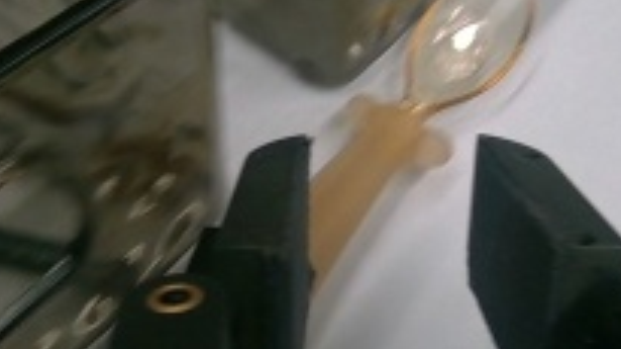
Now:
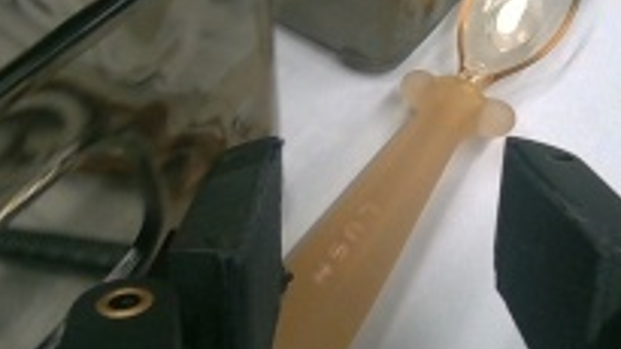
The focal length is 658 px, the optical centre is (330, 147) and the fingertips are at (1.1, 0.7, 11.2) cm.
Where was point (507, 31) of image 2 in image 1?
[454, 62]
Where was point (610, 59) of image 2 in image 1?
[555, 90]
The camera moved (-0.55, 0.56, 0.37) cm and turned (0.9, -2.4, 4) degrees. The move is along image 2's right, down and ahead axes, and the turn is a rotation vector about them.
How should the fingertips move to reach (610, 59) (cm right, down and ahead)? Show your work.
Match in image 1: (555, 90)
Lens distortion: small
With the camera's turn undone = (555, 90) rotated by (-0.9, 2.4, -4) degrees = (582, 83)
Parallax in x = 582 - 610 = -28 px
Pixels from centre = 582 - 330 = 252 px
Depth = (focal length * move right - pixels from centre * move ahead) / parallax = (658 * (-0.55) - 252 * 0.37) / (-28) = (-361.9 - 93.24) / (-28) = -455.14 / (-28) = 16.3 cm
Right of the camera = (x - centre x) * depth / focal length = (610 - 330) * 16.3 / 658 = 6.9 cm
Down from the camera = (y - centre y) * depth / focal length = (59 - 147) * 16.3 / 658 = -2.2 cm
Offset = (right, down, depth) - fingertips = (6.9, -2.2, 16.3) - (1.1, 0.7, 11.2) = (5.8, -2.9, 5.1) cm
Would the fingertips close on that exact spot? no
